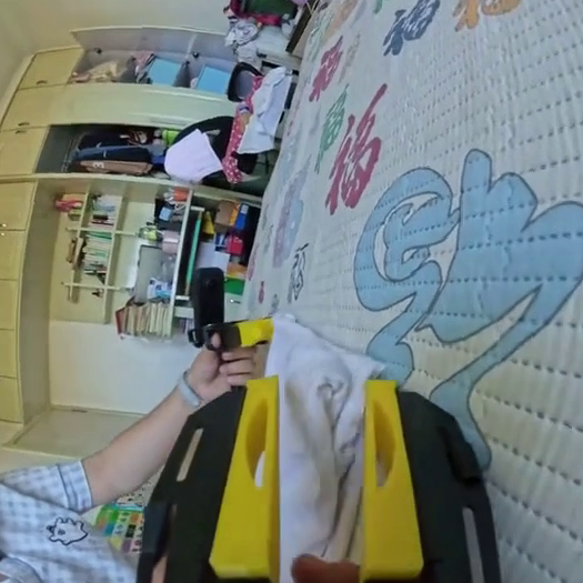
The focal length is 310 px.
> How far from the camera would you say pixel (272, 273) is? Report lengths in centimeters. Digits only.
51.4
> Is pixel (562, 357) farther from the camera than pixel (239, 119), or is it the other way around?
pixel (239, 119)
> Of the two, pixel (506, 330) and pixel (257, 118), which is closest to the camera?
pixel (506, 330)
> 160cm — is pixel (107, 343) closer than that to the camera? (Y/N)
N
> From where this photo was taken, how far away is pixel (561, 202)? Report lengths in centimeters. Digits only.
7.1
